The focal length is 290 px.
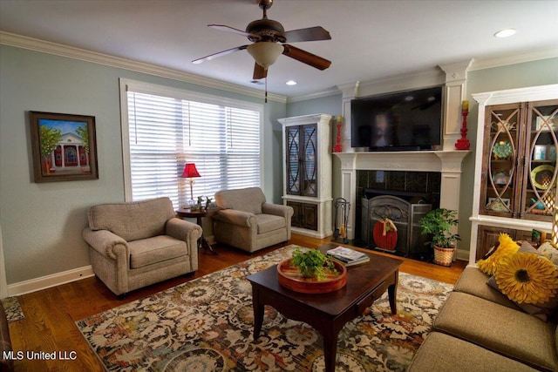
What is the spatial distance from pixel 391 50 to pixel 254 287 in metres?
2.89

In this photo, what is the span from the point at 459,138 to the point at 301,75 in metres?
2.29

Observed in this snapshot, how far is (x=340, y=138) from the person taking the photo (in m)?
4.93

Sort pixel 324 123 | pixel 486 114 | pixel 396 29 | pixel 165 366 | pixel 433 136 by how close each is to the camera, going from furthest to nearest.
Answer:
pixel 324 123, pixel 433 136, pixel 486 114, pixel 396 29, pixel 165 366

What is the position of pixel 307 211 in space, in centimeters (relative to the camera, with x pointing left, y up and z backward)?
(-51, -45, -514)

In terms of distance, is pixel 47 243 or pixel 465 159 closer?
pixel 47 243

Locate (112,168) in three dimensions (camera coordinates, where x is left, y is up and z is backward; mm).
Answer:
(2044, 215, -3541)

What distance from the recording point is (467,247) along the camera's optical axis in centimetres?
391

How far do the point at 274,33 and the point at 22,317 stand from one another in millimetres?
3198

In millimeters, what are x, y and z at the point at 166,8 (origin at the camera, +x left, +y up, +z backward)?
(900, 1417, -2293)

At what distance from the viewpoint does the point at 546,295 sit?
1.69 metres

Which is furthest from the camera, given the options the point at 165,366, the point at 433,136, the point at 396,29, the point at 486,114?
the point at 433,136

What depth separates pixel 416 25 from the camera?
8.55 ft

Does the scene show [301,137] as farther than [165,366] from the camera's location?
Yes

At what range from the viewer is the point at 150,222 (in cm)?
355

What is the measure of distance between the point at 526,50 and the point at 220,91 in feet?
13.1

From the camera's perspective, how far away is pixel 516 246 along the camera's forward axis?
7.14 feet

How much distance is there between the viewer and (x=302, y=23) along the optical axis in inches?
102

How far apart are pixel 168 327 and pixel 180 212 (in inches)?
70.0

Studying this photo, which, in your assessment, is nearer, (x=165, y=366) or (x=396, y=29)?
(x=165, y=366)

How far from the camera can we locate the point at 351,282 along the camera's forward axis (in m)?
2.13

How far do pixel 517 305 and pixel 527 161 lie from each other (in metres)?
2.07

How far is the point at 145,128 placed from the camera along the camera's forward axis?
3.83m
